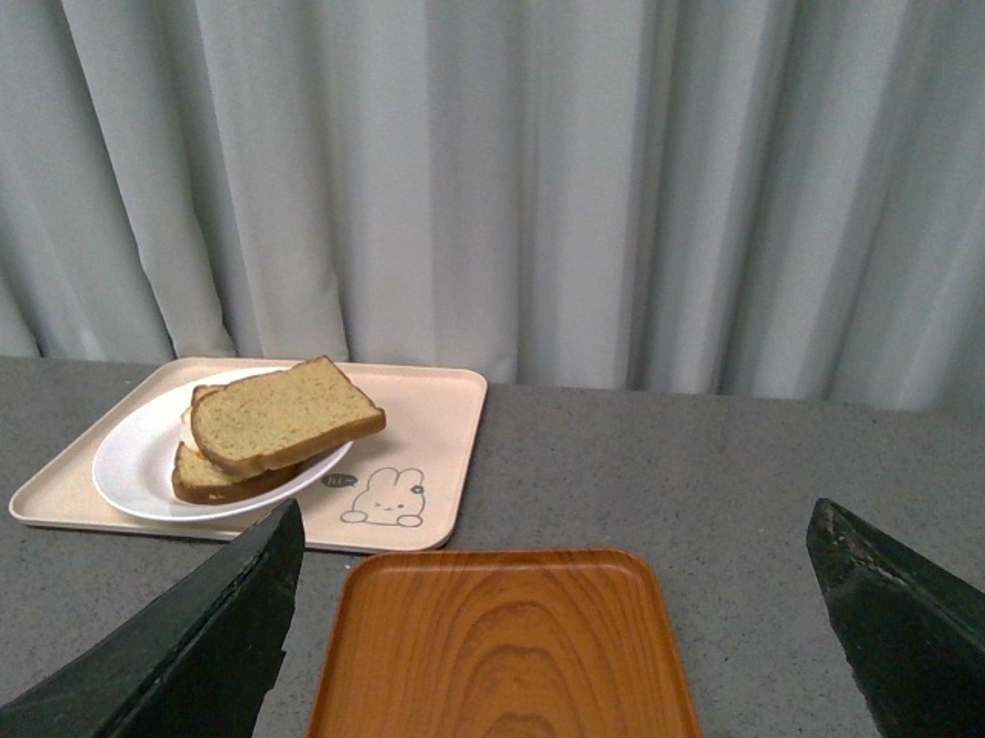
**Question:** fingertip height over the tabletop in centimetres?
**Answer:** 28.8 cm

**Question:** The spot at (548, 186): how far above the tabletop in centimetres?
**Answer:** 22.0 cm

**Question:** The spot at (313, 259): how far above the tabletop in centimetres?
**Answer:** 14.7 cm

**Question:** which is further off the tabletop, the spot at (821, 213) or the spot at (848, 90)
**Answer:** the spot at (848, 90)

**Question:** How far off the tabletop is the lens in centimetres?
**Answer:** 35.8 cm

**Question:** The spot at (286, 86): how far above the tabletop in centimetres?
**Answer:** 31.3 cm

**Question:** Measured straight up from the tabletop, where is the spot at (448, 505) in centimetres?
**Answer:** 0.0 cm

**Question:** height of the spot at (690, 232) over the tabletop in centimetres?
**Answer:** 17.4 cm

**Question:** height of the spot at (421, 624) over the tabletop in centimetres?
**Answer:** 0.0 cm

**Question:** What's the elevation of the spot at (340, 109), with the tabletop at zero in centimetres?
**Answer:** 29.1 cm

